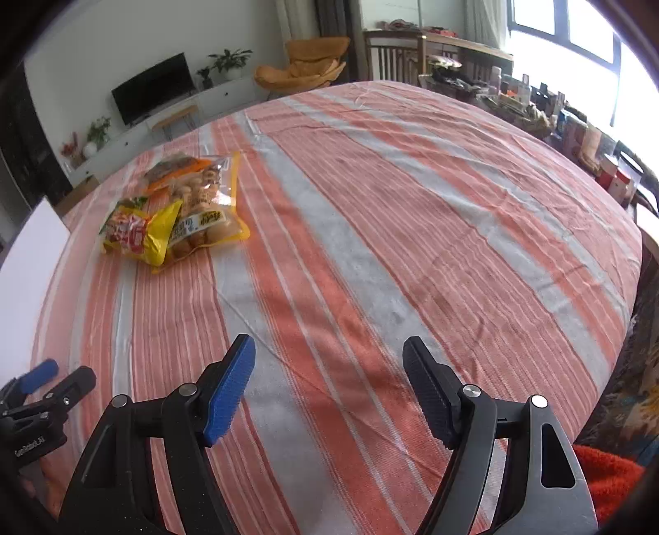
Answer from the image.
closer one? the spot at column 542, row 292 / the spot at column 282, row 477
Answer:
Looks like the spot at column 282, row 477.
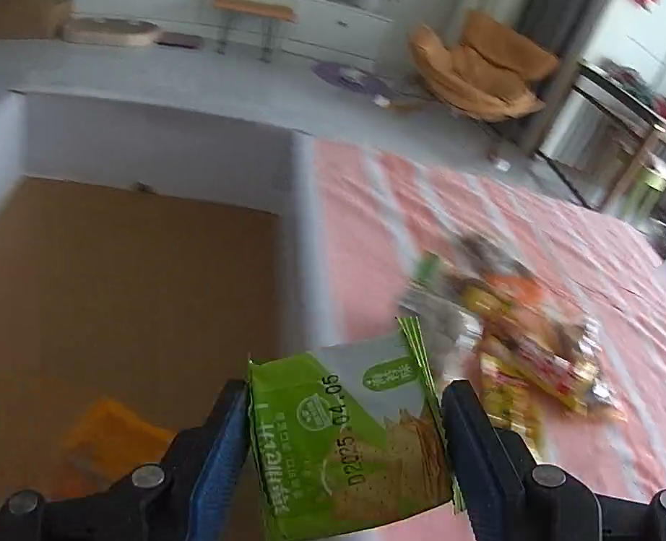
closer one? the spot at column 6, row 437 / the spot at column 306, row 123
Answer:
Looks like the spot at column 6, row 437.
